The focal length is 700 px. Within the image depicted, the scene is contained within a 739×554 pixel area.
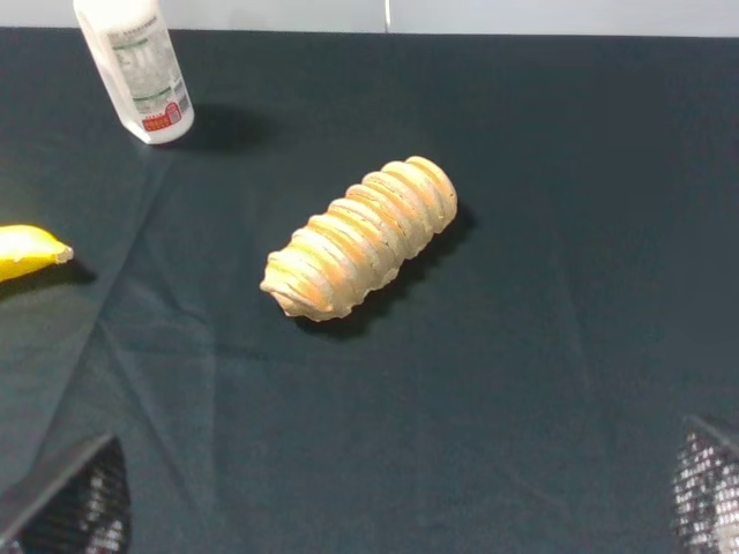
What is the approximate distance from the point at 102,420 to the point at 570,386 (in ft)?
0.90

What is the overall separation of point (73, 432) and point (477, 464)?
0.23 m

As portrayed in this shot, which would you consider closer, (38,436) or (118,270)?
(38,436)

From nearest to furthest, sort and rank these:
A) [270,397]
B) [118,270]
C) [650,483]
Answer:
[650,483] < [270,397] < [118,270]

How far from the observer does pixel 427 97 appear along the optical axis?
0.59m

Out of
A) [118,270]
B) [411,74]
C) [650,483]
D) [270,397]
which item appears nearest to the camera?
[650,483]

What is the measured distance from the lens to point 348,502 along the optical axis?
14.76 inches

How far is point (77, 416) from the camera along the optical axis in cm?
41.3

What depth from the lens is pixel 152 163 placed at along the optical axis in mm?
551

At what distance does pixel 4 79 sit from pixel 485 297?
0.47 meters

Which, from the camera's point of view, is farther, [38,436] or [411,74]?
[411,74]

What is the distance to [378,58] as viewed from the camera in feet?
2.08

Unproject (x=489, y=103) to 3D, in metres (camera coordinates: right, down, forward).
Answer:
(0.097, -0.145, 0.587)

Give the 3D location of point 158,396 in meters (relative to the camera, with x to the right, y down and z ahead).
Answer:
(-0.126, 0.070, 0.419)

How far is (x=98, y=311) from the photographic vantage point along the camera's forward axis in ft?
1.51

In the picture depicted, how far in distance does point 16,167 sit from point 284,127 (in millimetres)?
209

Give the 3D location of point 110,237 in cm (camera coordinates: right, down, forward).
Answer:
(-18.5, -2.9, 50.2)

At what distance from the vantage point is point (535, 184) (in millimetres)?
523

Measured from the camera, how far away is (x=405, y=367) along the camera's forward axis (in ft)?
1.40

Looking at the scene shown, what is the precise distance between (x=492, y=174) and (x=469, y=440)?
0.22 m

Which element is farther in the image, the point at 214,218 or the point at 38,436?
the point at 214,218

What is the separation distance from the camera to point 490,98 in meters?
0.59

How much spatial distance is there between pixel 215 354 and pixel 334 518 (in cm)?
12.9
